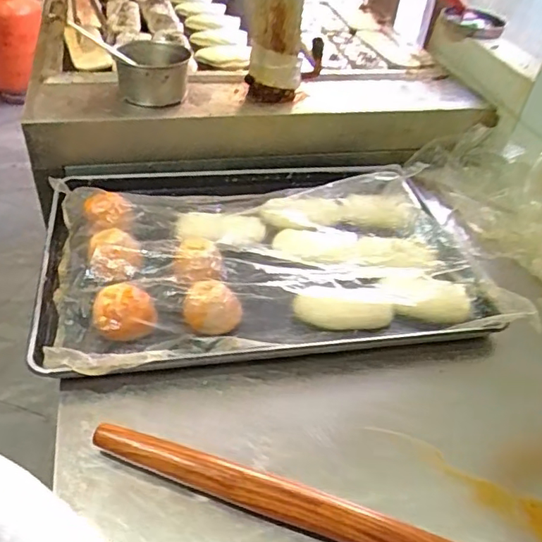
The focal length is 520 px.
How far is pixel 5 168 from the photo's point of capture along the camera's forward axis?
1.946 m

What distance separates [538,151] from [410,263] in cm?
33.7

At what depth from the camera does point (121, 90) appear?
0.853 m

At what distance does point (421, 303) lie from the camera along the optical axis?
674mm

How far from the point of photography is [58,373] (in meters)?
0.560

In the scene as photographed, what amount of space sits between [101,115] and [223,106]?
0.653 feet

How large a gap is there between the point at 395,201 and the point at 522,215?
222mm

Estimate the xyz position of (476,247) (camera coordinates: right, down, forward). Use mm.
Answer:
(331, -37, 850)

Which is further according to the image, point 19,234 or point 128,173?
point 19,234

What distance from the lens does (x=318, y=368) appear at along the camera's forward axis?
643mm

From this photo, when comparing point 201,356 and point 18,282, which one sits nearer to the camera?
point 201,356

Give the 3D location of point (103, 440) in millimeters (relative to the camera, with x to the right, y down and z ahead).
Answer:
(-163, 166, 508)

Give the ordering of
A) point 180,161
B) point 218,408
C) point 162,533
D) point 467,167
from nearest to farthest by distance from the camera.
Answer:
1. point 162,533
2. point 218,408
3. point 180,161
4. point 467,167

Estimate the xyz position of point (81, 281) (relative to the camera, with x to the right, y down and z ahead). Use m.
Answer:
(-0.246, 0.014, 0.677)

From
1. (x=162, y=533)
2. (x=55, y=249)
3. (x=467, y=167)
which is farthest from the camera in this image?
(x=467, y=167)

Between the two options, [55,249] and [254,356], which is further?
[55,249]

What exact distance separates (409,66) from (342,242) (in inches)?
20.90

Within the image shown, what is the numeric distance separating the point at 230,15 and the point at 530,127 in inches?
26.53

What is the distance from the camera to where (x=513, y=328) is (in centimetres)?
72.5

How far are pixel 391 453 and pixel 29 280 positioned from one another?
1443mm

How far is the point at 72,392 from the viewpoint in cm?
58.1

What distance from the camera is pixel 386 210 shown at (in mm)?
817

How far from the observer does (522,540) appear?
1.650 feet
